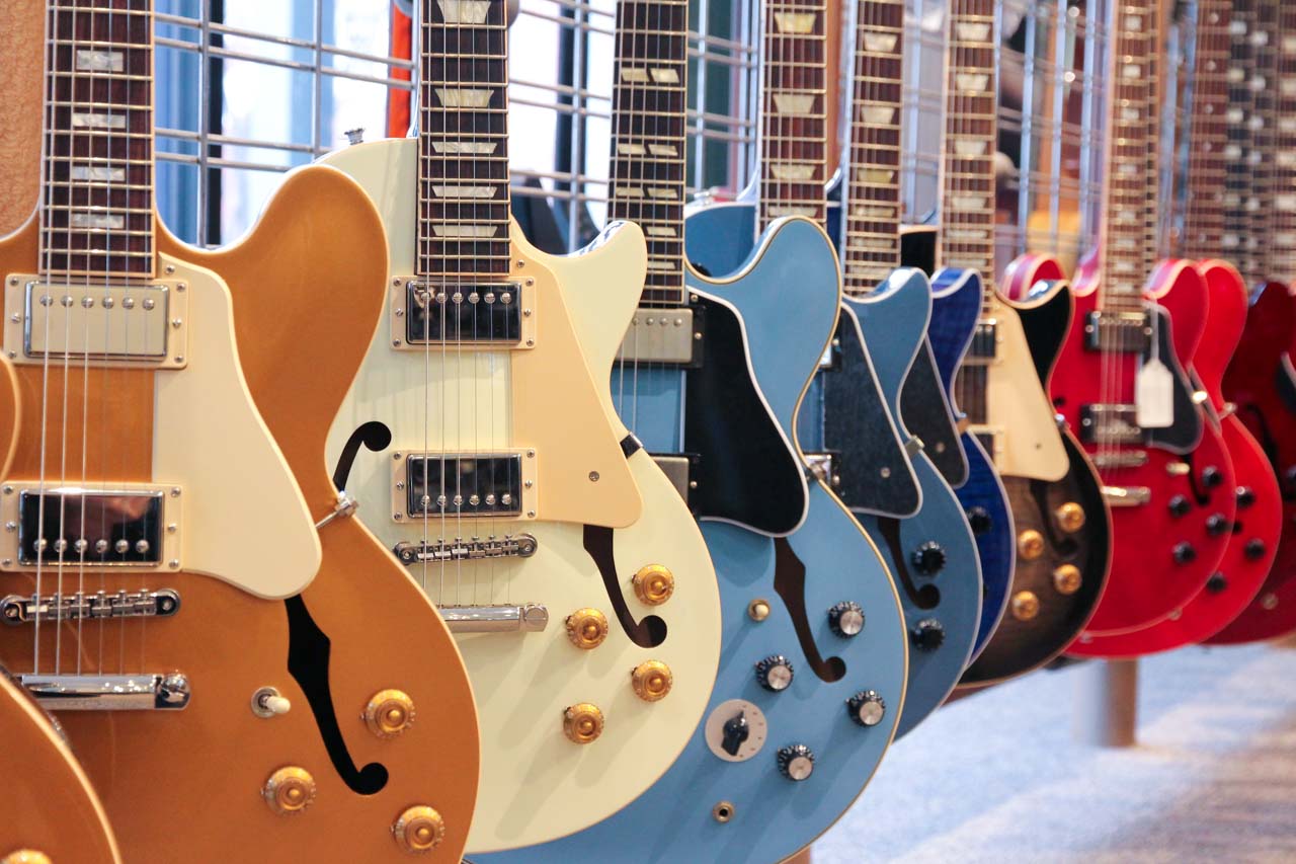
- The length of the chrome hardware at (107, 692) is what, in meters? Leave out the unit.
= 0.091
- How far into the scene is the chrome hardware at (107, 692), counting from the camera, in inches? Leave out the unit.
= 45.6
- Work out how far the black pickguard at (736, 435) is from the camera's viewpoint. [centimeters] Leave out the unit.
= 142.7
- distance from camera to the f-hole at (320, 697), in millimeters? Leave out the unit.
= 1205
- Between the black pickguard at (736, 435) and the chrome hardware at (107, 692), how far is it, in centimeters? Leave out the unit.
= 45.6
